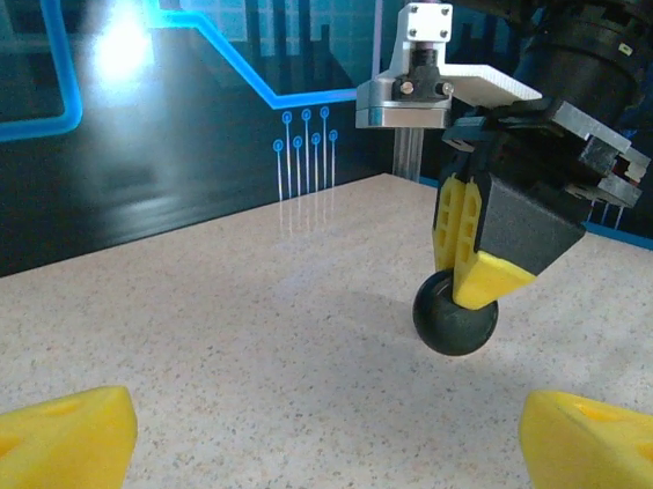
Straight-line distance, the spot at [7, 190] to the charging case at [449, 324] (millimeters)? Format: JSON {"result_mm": 465}
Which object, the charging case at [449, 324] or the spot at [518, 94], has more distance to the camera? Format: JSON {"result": "charging case at [449, 324]"}
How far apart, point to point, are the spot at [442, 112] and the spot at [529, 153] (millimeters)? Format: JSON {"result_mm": 46}
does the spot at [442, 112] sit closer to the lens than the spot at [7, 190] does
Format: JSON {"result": true}
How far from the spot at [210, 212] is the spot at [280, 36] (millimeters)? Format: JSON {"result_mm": 261}
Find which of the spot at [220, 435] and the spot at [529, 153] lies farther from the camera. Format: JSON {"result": "spot at [220, 435]"}
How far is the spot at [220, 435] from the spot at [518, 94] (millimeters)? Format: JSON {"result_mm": 264}
